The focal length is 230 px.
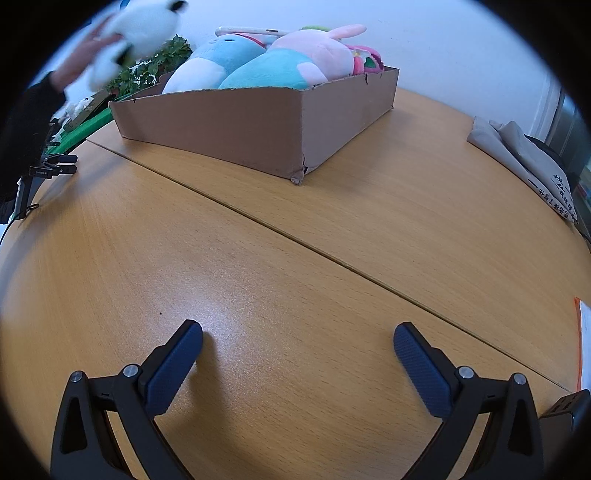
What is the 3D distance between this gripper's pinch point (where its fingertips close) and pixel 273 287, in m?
0.024

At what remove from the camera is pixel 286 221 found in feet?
0.526

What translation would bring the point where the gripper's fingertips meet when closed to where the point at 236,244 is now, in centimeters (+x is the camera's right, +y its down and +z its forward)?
(-4.2, -4.4, 2.0)

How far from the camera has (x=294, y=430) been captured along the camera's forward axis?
0.273 feet

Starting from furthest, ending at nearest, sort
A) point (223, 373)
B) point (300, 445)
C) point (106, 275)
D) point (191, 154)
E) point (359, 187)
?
point (191, 154) → point (359, 187) → point (106, 275) → point (223, 373) → point (300, 445)

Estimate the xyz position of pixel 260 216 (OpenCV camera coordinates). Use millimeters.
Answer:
(-27, -29, 163)

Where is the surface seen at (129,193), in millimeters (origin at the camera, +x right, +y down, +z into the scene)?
(-186, -69, 194)

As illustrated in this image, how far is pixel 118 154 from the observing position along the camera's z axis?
272 mm

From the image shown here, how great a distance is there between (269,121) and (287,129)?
0.018 meters

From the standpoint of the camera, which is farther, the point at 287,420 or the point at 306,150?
the point at 306,150

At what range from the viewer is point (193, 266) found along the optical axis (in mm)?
138

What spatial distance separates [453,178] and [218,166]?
0.855 ft

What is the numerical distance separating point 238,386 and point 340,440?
0.057 m

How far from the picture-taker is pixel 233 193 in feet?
0.591

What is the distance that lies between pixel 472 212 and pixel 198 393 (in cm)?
26.5

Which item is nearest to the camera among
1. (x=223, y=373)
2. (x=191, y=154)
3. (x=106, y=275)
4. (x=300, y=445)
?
(x=300, y=445)

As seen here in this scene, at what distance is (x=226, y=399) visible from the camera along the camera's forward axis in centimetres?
9.1

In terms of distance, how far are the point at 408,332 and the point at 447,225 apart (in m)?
0.121

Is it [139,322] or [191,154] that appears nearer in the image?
[139,322]

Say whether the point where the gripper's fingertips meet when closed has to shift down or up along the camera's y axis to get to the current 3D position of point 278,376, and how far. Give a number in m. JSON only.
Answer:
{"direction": "down", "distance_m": 0.023}

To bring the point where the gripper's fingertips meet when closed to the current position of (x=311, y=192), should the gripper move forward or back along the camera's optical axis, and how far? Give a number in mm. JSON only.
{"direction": "forward", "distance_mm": 52}

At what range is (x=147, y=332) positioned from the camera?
110mm

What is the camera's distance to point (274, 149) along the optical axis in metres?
0.177

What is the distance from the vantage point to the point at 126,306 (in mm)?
119

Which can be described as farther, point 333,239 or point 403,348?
point 333,239

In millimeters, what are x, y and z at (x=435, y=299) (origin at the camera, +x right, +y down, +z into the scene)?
(87, 28, 122)

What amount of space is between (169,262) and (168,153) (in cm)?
18.7
